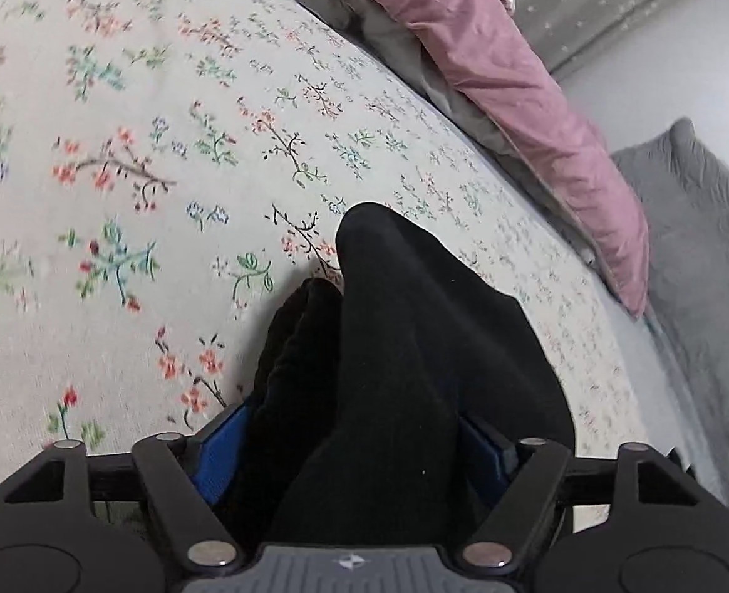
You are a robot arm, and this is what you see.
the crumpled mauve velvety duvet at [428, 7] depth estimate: 0.522 m
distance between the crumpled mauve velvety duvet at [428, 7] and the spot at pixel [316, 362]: 0.553 m
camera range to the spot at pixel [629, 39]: 1.835 m
